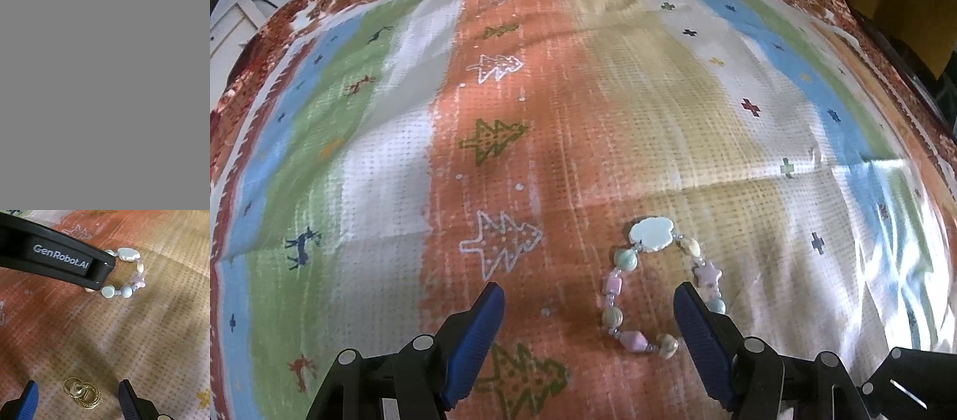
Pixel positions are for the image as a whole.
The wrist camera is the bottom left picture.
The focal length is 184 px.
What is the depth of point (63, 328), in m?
0.145
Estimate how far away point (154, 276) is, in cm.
15.1
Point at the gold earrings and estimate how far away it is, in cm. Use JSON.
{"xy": [82, 395], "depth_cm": 12.2}
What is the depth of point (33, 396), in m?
0.108
